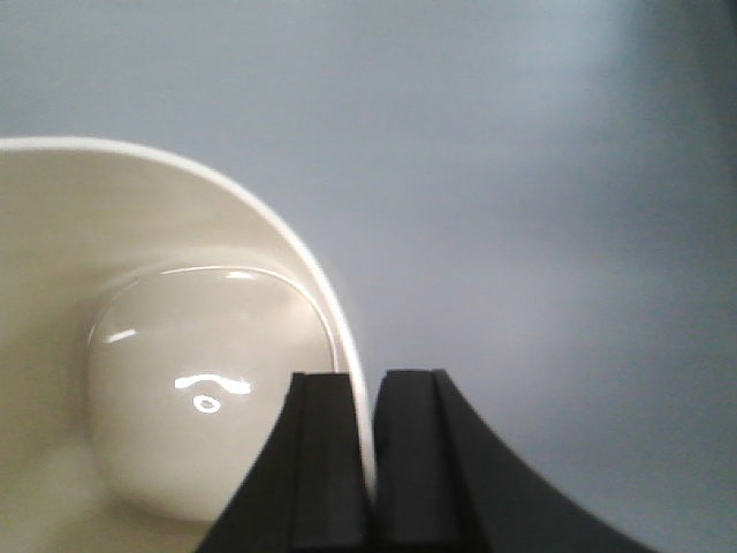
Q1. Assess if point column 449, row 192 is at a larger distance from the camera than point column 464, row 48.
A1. No

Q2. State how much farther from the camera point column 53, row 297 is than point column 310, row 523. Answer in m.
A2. 0.09 meters

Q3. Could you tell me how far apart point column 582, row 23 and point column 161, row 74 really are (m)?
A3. 1.14 meters

